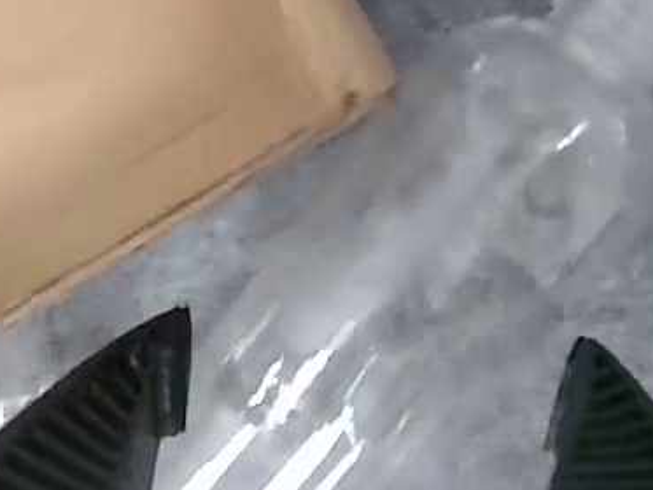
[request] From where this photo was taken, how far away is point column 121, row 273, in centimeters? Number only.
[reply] 16.7
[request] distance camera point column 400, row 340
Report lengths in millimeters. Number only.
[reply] 158
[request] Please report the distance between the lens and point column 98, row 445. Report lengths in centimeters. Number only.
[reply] 9.9
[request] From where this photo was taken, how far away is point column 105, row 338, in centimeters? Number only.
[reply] 17.0
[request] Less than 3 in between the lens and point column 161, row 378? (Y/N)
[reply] N
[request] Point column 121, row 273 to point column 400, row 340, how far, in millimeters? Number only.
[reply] 60
